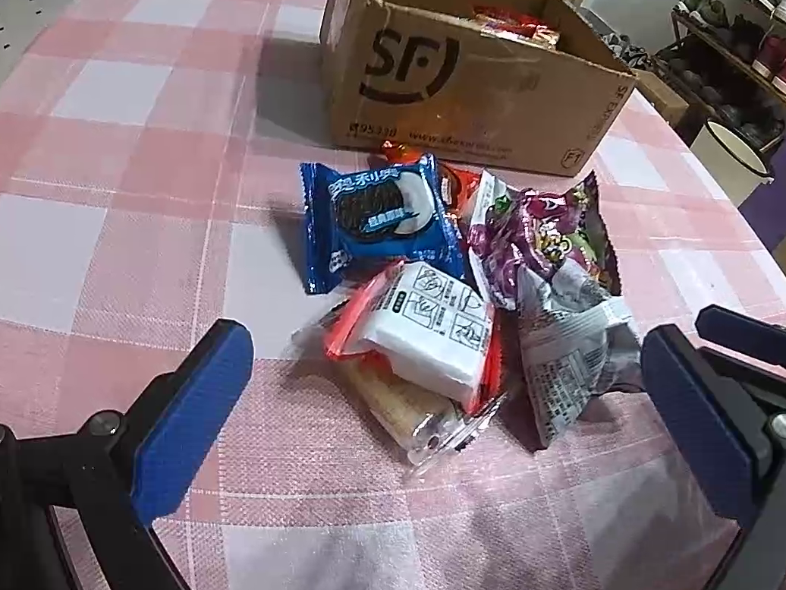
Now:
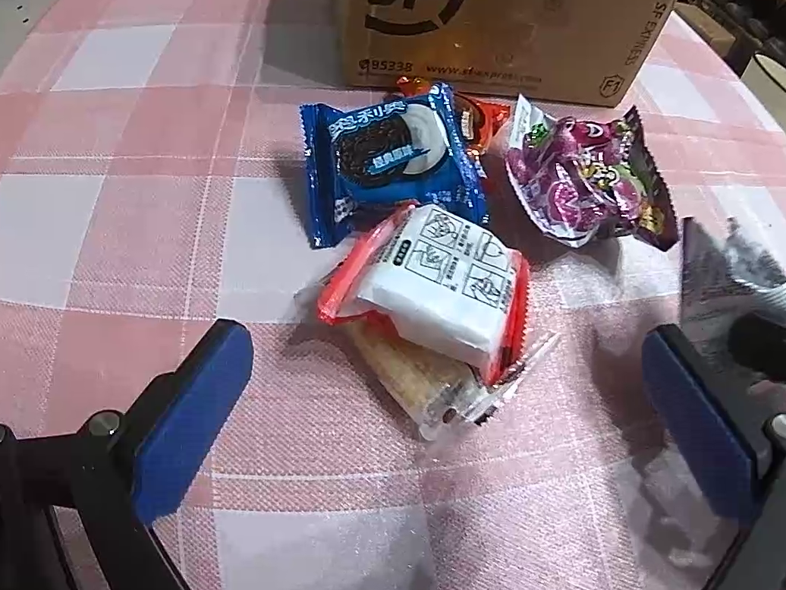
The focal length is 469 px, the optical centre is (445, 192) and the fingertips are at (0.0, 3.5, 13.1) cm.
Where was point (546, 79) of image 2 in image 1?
[515, 150]
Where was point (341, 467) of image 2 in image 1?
[337, 487]
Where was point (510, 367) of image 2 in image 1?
[486, 402]
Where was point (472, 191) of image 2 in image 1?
[452, 251]
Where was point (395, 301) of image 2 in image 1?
[394, 342]
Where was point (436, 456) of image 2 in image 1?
[422, 478]
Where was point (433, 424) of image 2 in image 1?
[419, 450]
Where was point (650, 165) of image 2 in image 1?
[603, 231]
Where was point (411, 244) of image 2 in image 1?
[406, 295]
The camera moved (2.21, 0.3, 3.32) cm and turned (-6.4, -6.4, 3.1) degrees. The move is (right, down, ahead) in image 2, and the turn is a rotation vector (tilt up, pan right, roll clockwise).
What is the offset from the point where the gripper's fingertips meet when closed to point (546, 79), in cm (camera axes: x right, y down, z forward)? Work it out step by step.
Same point in image 1: (515, 150)
Lens distortion: too large to triangulate
Depth by eye ≈ 35.4 cm
Right of the camera ≈ 7.9 cm
Down from the camera ≈ -8.9 cm
Offset = (right, down, depth) − fingertips = (7.9, -8.9, 35.4) − (0.0, 3.5, 13.1) = (7.9, -12.4, 22.3) cm
If I closed now, would that point be between the fingertips? no
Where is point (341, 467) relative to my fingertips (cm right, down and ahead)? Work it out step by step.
Same point in image 1: (337, 487)
Lens distortion: significant, but it mostly cancels in the depth
With the camera's turn undone = (337, 487) rotated by (6.4, 6.4, -3.1) degrees = (409, 418)
Disparity in x = 409 − 341 = 68 px
Pixels from centre = 409 − 445 = -36 px
Depth = (focal length × move right − pixels from centre × move ahead) ÷ disparity = (469 × 2.21 − (-36) × 3.32) ÷ 68 = (1036.49 − (-119.52)) ÷ 68 = 1156.01 ÷ 68 = 17.0 cm
Right of the camera ≈ -4.4 cm
Down from the camera ≈ 11.6 cm
Offset = (right, down, depth) − fingertips = (-4.4, 11.6, 17.0) − (0.0, 3.5, 13.1) = (-4.4, 8.1, 3.9) cm
If I closed now, would that point be between the fingertips? no
